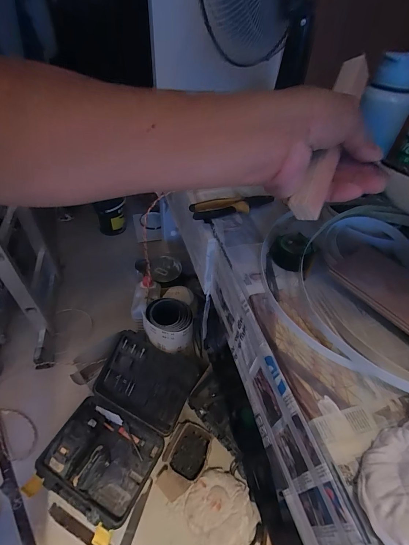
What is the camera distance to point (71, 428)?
92.9 cm

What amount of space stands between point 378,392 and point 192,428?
74.4 centimetres

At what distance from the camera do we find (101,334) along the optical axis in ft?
4.075

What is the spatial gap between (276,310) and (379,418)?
0.185 meters

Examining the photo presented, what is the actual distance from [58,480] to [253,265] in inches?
35.54

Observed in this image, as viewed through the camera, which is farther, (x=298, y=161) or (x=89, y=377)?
(x=89, y=377)

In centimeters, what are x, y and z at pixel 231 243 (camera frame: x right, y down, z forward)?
(5.3, -5.7, 55.3)

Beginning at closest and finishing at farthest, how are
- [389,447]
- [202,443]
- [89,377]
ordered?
[389,447], [202,443], [89,377]

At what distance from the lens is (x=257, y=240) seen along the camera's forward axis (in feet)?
1.823

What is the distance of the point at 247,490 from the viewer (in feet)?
2.803

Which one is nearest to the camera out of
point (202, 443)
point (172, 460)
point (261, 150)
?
point (261, 150)

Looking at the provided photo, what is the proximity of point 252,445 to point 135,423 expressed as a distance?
15.77 inches

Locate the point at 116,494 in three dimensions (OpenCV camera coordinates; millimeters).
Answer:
(-268, 681, 869)

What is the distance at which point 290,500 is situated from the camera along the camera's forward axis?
0.428 metres

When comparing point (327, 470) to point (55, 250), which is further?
point (55, 250)

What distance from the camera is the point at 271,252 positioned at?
533mm

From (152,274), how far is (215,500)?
827mm

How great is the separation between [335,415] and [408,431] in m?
0.075

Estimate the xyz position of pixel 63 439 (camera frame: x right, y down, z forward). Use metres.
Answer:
(-0.455, 0.536, 0.913)

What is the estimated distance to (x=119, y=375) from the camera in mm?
1063

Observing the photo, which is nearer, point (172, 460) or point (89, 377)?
point (172, 460)

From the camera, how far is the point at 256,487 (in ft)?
3.076

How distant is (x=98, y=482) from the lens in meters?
0.881
